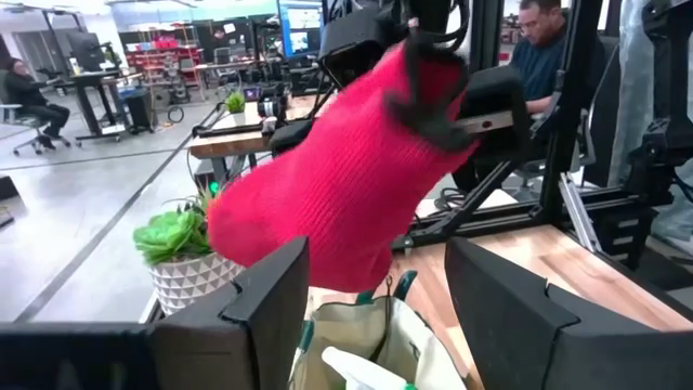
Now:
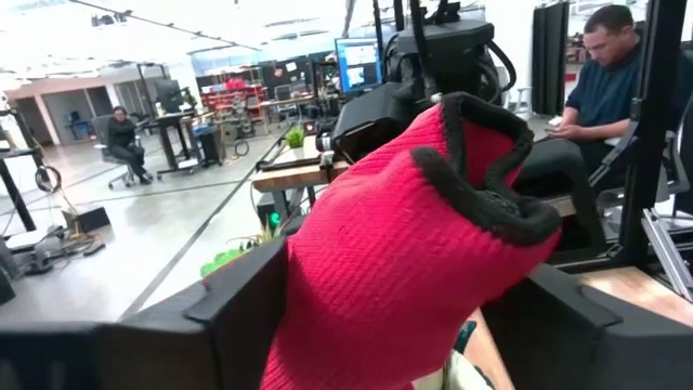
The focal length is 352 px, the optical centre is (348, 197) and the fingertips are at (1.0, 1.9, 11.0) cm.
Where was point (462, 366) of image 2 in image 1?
[403, 312]
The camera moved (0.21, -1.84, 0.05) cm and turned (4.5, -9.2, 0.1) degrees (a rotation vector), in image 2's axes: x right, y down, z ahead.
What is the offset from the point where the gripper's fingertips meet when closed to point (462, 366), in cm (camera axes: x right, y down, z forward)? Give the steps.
Same point in image 1: (403, 312)
Lens distortion: small, but the parallax is too slight for a reliable depth
Estimated depth ≈ 31.5 cm
Right of the camera ≈ 10.3 cm
Down from the camera ≈ 15.3 cm
Offset = (right, down, depth) − fingertips = (10.3, 15.3, 31.5) − (1.0, 1.9, 11.0) = (9.3, 13.4, 20.5) cm
Between the fingers? no
